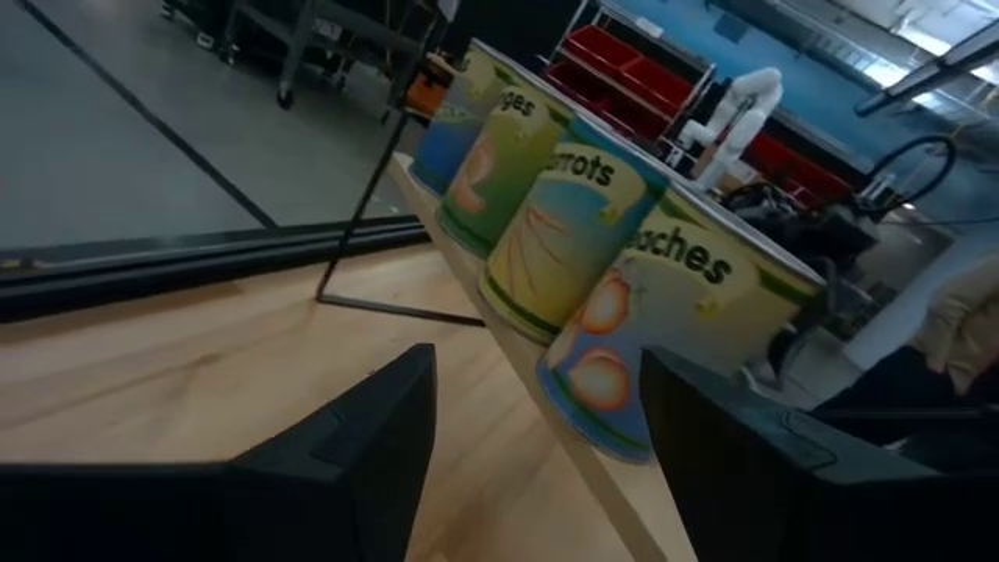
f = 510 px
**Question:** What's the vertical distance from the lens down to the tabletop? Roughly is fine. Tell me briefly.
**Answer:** The camera is 256 millimeters above the tabletop.

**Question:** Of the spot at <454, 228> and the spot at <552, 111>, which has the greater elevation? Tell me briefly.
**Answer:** Of the spot at <454, 228> and the spot at <552, 111>, the spot at <552, 111> is higher.

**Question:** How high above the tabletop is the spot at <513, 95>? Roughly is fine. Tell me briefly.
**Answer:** The spot at <513, 95> is 233 millimeters above the tabletop.

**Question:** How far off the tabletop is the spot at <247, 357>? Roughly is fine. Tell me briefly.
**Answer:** The spot at <247, 357> is 0 millimeters above the tabletop.

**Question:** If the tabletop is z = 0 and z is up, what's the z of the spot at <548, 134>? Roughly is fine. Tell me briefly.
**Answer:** The spot at <548, 134> is 227 millimeters above the tabletop.

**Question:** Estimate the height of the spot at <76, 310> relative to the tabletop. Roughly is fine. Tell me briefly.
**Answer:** Measured up from the tabletop, the spot at <76, 310> is at 0 millimeters.

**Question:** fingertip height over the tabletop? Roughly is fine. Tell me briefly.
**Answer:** The fingertips are 204 millimeters off the tabletop.

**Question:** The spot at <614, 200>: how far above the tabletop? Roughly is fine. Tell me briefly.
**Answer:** The spot at <614, 200> is 225 millimeters above the tabletop.

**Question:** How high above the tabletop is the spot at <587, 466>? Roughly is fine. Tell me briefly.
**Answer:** Relative to the tabletop, the height of the spot at <587, 466> is 142 millimeters.

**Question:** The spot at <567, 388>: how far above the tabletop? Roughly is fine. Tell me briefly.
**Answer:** Measured up from the tabletop, the spot at <567, 388> is at 159 millimeters.

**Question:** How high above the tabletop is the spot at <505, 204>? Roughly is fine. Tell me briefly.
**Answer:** The spot at <505, 204> is 182 millimeters above the tabletop.

